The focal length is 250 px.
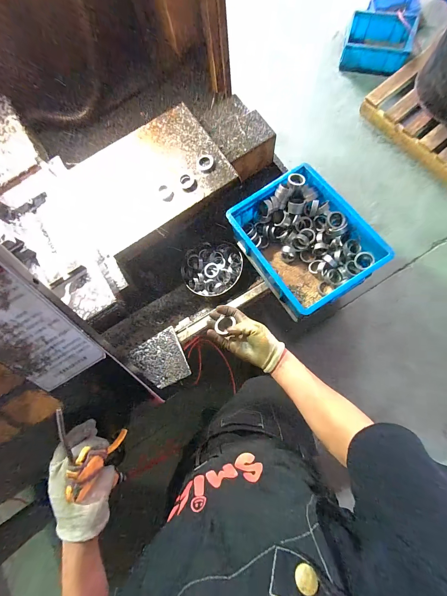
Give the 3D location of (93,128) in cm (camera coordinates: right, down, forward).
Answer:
(-52.3, -68.0, 101.4)

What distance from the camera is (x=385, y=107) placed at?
152.3 centimetres

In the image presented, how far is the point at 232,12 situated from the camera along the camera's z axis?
5.354 feet

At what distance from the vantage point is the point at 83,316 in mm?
591

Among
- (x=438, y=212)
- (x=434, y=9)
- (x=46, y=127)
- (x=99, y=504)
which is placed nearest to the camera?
(x=99, y=504)

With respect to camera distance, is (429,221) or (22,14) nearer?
(22,14)

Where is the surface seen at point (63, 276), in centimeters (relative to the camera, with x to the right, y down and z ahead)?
(-38.1, -5.2, 60.1)

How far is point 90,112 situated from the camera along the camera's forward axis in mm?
983

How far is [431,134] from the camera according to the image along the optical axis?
4.680 ft

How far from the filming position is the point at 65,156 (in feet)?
3.350

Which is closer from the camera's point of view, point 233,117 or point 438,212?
point 233,117

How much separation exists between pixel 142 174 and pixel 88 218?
20.3cm

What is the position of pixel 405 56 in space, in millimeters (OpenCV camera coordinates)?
(1091, -1451, 1516)

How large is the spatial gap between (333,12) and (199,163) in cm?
196.8

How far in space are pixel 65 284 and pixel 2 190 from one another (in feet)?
0.912

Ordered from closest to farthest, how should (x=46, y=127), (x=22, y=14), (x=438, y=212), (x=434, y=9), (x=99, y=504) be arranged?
(x=99, y=504)
(x=22, y=14)
(x=46, y=127)
(x=438, y=212)
(x=434, y=9)

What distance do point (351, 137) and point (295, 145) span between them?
33.2 cm

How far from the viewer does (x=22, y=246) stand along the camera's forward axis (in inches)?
22.96

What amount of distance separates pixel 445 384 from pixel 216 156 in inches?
62.24

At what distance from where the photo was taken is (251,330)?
478mm

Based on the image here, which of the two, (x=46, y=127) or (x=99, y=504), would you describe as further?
(x=46, y=127)

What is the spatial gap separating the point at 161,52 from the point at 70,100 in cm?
37.6

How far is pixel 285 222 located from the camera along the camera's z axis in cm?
69.5
